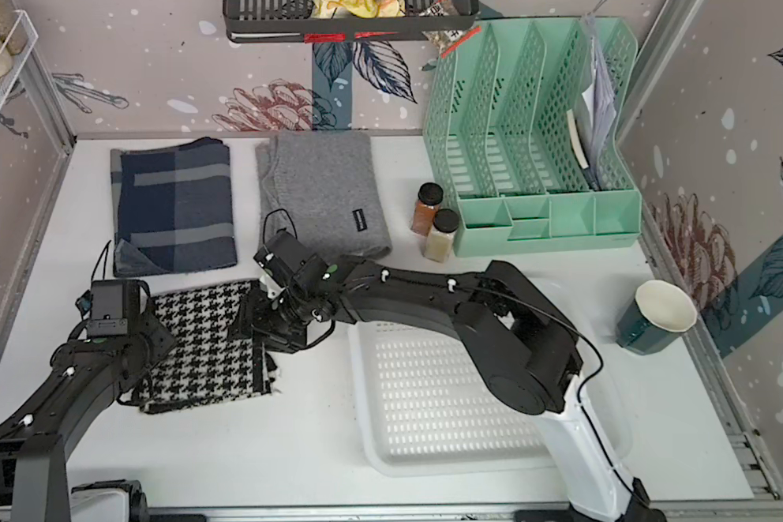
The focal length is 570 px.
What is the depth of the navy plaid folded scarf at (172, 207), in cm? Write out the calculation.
True span ≈ 23.0 cm
Endpoints: (111, 211), (232, 203)
Span in the image = √((232 - 111)² + (211 - 203)²) = 121 px
Distance = focal length · true span / span in the image = 570 · 23.0 / 121 = 108.3 cm
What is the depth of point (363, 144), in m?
1.172
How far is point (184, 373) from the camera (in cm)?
85.2
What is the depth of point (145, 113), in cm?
124.7
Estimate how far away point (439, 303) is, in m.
0.593
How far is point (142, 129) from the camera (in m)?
1.275
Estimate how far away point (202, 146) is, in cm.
119.6
